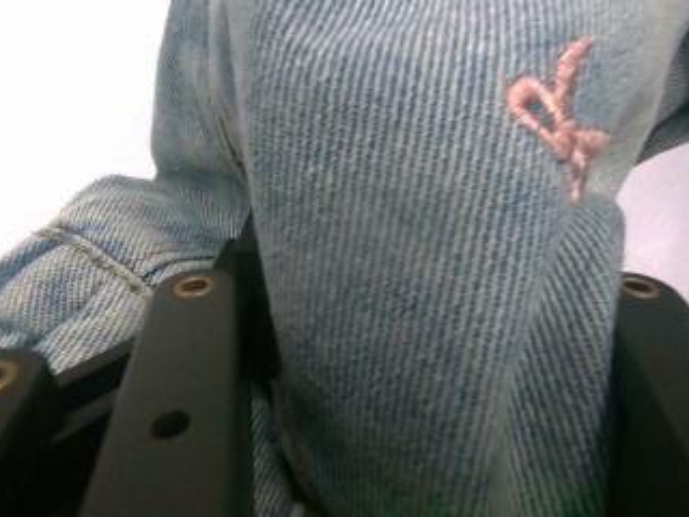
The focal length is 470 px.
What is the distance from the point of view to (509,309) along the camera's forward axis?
58 mm

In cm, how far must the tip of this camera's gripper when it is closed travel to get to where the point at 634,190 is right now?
19.1

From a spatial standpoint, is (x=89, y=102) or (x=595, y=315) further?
(x=89, y=102)

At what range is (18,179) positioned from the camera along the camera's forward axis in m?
0.172

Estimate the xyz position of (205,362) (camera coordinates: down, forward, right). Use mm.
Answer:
(14, 62, -18)

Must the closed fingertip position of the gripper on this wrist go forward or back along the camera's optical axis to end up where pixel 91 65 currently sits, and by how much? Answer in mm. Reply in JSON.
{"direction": "forward", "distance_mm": 87}

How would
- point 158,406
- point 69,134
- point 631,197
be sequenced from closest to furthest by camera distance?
point 158,406 < point 69,134 < point 631,197

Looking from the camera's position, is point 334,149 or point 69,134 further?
point 69,134

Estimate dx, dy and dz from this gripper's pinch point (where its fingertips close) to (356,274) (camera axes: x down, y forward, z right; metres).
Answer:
(0.007, -0.045, -0.007)

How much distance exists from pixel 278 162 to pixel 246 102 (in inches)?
0.41

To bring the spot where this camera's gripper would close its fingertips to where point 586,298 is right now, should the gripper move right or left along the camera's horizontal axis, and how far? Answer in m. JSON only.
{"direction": "right", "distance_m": 0.023}

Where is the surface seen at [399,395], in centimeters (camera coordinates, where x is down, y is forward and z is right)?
(1.8, 6.3, 0.7)

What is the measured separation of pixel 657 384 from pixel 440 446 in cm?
2.8

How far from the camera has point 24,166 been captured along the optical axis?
0.174 metres

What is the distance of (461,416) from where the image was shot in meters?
0.061

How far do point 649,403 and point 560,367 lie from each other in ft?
0.035

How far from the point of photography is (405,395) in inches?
2.46

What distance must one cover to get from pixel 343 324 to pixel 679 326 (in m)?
0.050

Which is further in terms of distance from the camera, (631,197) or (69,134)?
(631,197)

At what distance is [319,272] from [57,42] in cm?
19.6

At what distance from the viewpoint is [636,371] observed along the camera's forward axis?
2.36 inches

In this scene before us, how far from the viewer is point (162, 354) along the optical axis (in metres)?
0.064

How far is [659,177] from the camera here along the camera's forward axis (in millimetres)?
241

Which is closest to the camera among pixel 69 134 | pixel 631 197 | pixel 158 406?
pixel 158 406

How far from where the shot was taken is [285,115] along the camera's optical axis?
6.3cm

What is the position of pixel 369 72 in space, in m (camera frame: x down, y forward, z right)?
(-0.024, 0.059, 0.003)

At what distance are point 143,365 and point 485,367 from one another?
1.76 inches
